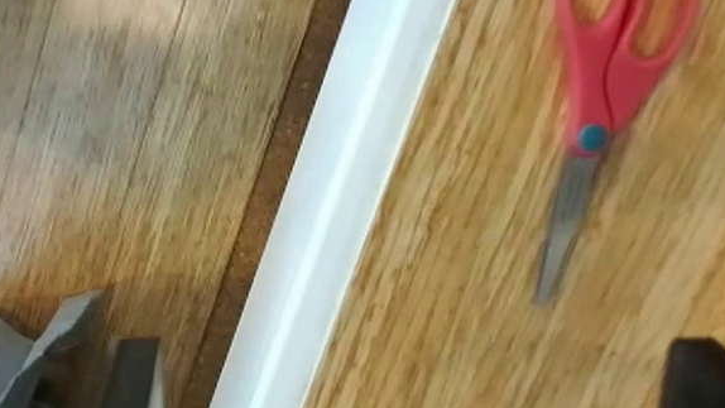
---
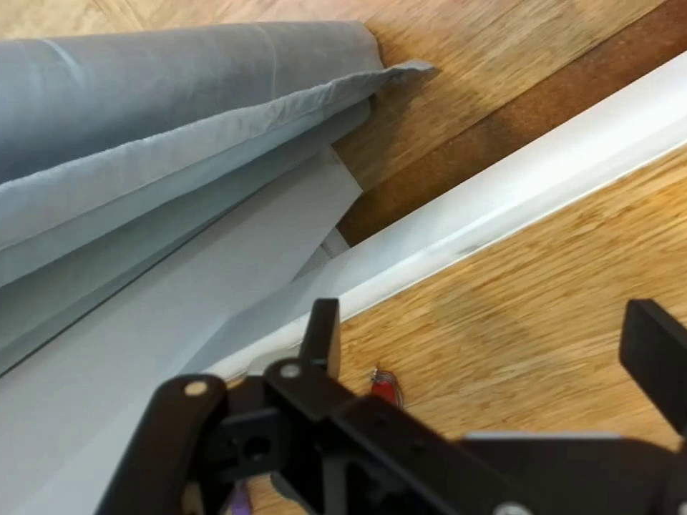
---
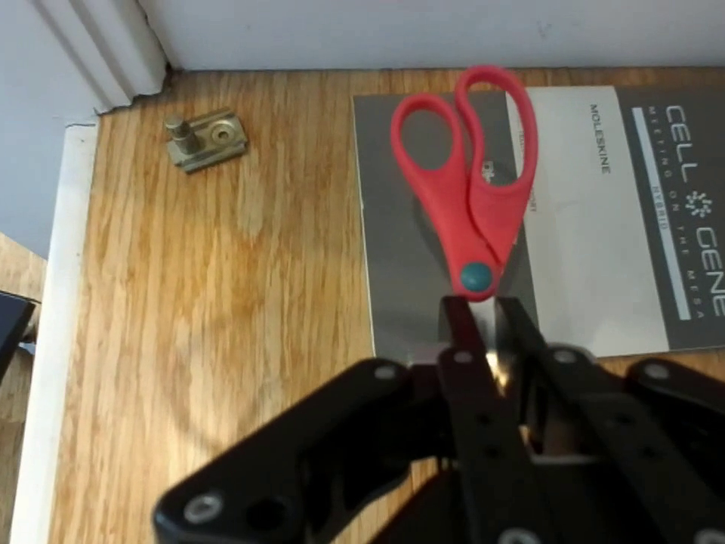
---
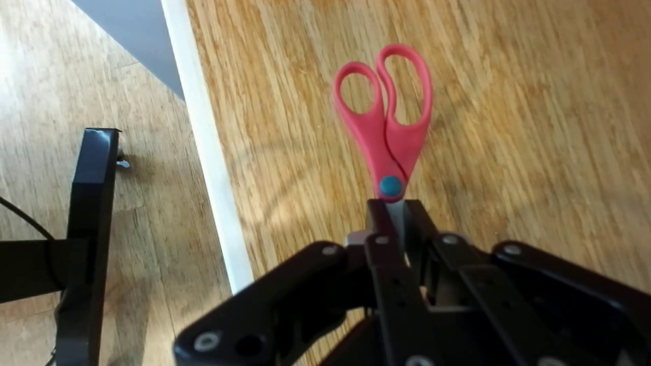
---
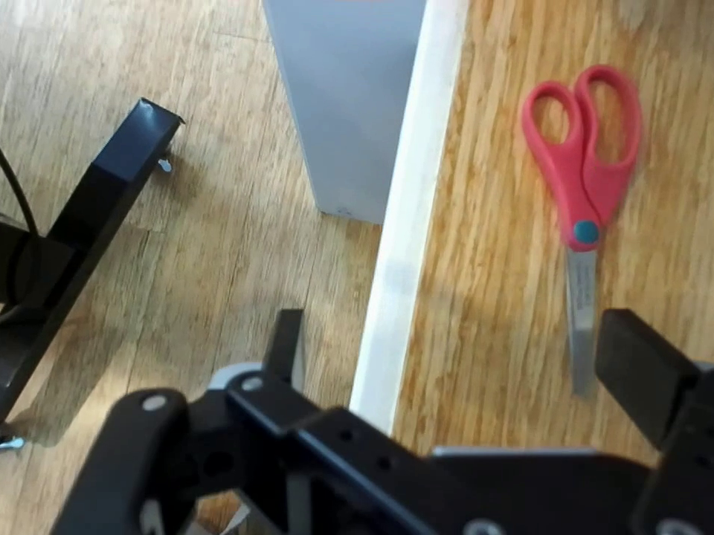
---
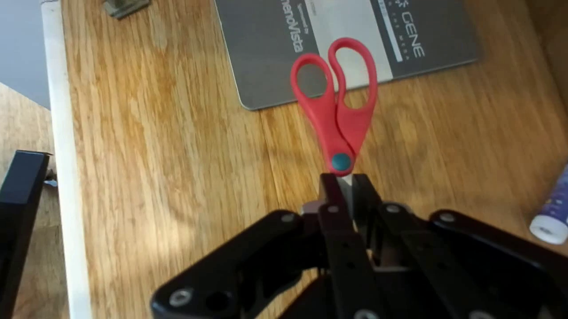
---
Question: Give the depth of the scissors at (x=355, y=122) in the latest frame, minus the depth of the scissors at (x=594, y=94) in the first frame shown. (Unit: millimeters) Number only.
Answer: -165

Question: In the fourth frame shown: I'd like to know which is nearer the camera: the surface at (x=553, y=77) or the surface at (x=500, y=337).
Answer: surface at (x=500, y=337)

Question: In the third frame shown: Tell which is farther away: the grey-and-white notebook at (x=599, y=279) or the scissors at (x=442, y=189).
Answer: grey-and-white notebook

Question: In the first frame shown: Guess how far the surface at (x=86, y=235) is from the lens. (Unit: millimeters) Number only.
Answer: 1075

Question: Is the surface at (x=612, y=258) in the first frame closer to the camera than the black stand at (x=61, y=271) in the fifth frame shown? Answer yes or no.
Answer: Yes

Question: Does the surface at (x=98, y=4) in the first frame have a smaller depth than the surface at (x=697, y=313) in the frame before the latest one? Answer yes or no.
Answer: No

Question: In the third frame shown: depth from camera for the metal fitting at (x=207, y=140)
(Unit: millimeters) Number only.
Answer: 257

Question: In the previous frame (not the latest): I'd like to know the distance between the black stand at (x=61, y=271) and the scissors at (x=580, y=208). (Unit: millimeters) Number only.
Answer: 787

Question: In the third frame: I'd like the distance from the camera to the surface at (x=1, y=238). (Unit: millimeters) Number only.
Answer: 1035

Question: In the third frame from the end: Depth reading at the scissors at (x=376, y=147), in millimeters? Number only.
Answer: 175

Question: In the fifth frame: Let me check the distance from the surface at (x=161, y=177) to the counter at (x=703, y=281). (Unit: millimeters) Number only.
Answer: 934

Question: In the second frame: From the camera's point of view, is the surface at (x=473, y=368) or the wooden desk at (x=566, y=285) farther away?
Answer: surface at (x=473, y=368)

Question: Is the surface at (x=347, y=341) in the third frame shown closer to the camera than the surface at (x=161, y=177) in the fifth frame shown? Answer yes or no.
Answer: Yes

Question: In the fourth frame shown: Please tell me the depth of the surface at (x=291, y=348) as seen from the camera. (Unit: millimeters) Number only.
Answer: 101

